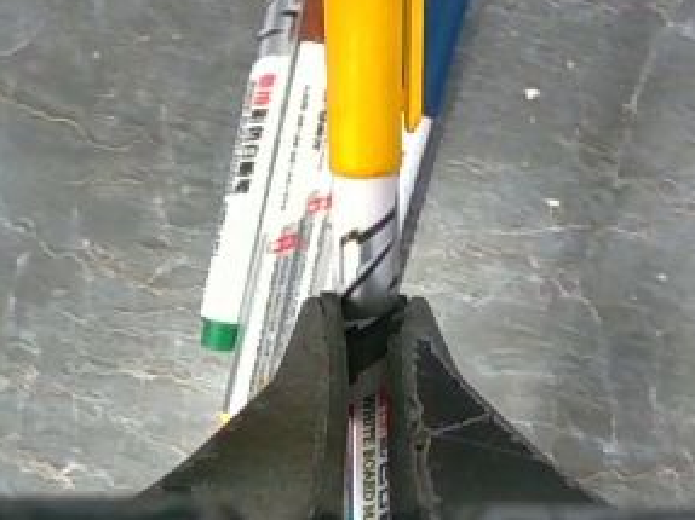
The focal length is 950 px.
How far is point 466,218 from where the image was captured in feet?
0.73

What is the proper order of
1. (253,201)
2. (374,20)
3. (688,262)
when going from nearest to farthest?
1. (374,20)
2. (688,262)
3. (253,201)

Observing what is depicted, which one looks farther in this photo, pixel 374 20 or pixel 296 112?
pixel 296 112

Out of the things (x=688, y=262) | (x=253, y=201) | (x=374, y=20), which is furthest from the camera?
(x=253, y=201)

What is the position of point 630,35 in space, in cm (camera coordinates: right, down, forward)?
(6.4, -5.1, 21.0)

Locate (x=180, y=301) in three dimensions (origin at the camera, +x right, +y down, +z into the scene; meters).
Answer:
(-0.043, 0.010, 0.246)

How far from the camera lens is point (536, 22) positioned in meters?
0.22

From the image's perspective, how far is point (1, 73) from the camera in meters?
0.26

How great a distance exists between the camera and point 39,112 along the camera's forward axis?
0.848ft

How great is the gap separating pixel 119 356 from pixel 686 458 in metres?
0.14

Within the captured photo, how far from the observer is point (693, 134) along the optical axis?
206mm

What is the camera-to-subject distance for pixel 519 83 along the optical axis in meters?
0.22

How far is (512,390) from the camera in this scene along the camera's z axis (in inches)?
8.65

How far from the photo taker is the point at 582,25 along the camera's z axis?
21.4 cm

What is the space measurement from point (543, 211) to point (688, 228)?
0.03 meters

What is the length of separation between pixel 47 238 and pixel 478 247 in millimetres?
117

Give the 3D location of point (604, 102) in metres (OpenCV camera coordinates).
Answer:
(0.059, -0.036, 0.212)

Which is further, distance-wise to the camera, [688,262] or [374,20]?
[688,262]

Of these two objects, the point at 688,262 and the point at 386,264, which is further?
the point at 688,262

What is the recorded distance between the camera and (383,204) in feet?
0.46

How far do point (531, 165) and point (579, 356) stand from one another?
45 mm

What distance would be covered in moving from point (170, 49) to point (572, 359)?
128 mm

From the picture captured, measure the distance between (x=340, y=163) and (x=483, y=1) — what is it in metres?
0.10
